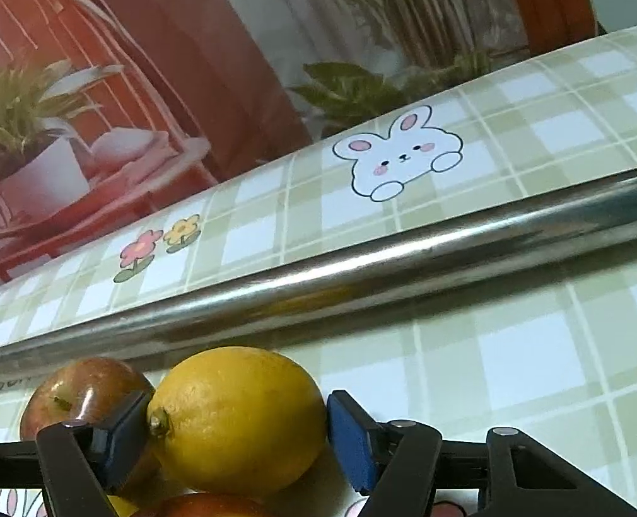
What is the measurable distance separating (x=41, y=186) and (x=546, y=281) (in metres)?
0.60

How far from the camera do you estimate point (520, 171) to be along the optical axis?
224mm

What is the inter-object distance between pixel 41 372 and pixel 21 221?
41.6 cm

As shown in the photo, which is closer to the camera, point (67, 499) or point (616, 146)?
point (67, 499)

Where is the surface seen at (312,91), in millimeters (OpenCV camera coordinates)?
(-2, -188, 509)

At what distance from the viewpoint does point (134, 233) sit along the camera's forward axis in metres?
0.37

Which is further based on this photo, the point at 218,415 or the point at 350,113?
the point at 350,113

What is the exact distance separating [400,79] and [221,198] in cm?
27.8

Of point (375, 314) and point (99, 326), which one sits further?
point (99, 326)

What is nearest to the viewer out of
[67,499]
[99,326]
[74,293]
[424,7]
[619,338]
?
[67,499]

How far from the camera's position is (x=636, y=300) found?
150mm

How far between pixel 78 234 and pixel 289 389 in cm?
58.4

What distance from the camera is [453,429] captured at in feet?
0.50

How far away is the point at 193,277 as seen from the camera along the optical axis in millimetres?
283

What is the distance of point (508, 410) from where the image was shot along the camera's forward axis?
5.83 inches

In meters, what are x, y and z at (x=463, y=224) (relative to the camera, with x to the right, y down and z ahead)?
(0.057, -0.014, 0.178)

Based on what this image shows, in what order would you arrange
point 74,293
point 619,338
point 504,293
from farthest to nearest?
point 74,293 > point 504,293 > point 619,338

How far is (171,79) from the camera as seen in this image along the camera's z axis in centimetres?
48.4

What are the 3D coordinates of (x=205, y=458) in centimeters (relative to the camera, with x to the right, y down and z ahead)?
(-3.0, 5.4, 11.7)

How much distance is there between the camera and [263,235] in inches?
11.08

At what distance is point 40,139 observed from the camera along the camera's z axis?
50.2 centimetres

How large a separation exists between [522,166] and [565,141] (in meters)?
0.03
